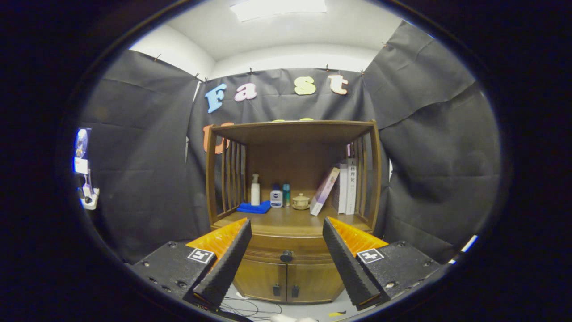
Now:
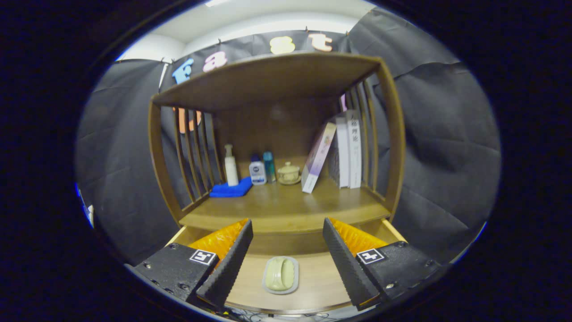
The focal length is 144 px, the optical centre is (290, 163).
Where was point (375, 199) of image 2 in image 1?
[362, 221]
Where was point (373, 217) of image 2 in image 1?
hidden
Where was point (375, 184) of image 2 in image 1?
[363, 211]
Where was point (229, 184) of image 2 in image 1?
[253, 204]
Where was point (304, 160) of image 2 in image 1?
[313, 193]
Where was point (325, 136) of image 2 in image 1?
[331, 176]
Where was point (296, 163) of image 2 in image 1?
[307, 194]
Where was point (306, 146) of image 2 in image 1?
[316, 183]
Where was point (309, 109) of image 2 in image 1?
[322, 153]
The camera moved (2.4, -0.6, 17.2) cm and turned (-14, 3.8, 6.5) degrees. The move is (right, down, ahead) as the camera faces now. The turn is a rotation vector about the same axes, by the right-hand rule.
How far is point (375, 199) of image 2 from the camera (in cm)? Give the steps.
Match in image 1: (362, 221)
Lens distortion: too large to triangulate
Depth ≈ 31.4 cm
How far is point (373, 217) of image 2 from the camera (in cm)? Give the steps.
Match in image 1: hidden, so can't triangulate
Depth ≈ 24.5 cm
